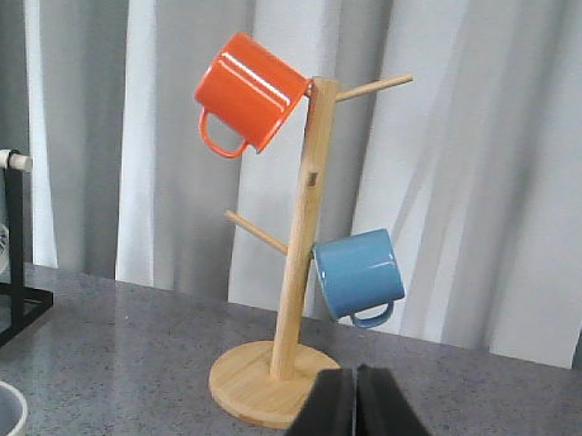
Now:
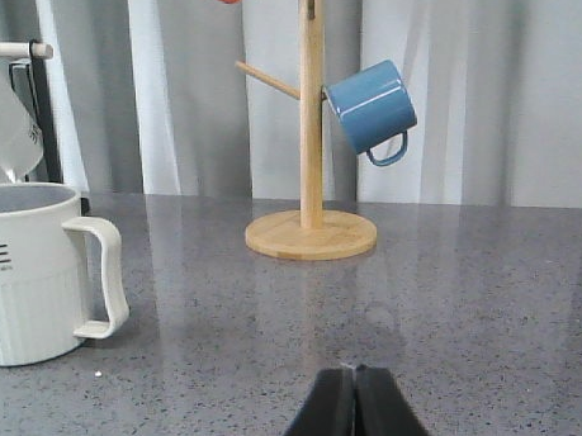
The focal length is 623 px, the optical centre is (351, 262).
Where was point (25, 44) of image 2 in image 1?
[4, 155]
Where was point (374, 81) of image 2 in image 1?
[365, 253]
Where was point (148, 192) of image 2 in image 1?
[120, 278]
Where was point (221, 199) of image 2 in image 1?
[194, 302]
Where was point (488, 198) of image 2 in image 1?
[469, 338]
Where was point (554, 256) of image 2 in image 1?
out of view
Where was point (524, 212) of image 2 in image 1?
[502, 367]
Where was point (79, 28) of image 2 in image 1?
[69, 108]
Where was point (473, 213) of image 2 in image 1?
[451, 362]
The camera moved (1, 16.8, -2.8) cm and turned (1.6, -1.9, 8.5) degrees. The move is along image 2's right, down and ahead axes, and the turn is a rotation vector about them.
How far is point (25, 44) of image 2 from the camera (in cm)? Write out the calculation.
Match in image 1: (4, 155)
Lens distortion: small
Corrected for the turn = (4, 155) rotated by (-1.6, 1.9, -8.5) degrees = (21, 224)
Shift in y = 224 − 44 = 180 px
Pixels from centre = 224 − 262 = -38 px
Depth = (focal length × move down − pixels from centre × move ahead) ÷ shift = (623 × 16.8 − (-38) × (-2.8)) ÷ 180 = (10466.4 − 106.4) ÷ 180 = 10360 ÷ 180 = 57.6 cm
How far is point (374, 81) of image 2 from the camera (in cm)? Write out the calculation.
Match in image 1: (365, 253)
Lens distortion: small
Corrected for the turn = (365, 253) rotated by (-1.6, 1.9, -8.5) degrees = (385, 267)
Shift in y = 267 − 81 = 186 px
Pixels from centre = 267 − 262 = 5 px
Depth = (focal length × move down − pixels from centre × move ahead) ÷ shift = (623 × 16.8 − 5 × (-2.8)) ÷ 186 = (10466.4 − (-14)) ÷ 186 = 10480.4 ÷ 186 = 56.3 cm
